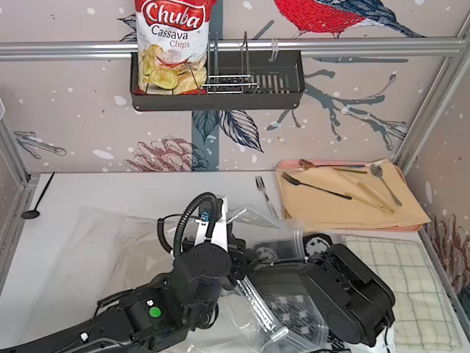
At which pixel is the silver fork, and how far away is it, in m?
(260, 184), 1.212 m
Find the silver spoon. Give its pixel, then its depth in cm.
(376, 170), 121.9 cm
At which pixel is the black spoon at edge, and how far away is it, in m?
(33, 214), 1.142 m
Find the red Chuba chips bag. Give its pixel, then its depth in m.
(172, 14), 0.797 m
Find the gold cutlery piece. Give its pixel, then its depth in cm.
(379, 203), 115.1 cm
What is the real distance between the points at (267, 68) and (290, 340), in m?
0.628
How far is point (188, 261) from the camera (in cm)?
50.1
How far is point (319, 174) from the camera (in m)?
1.221
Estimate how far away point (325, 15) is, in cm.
93.3
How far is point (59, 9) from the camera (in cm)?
91.1
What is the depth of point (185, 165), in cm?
127.2
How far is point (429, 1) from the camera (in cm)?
90.0
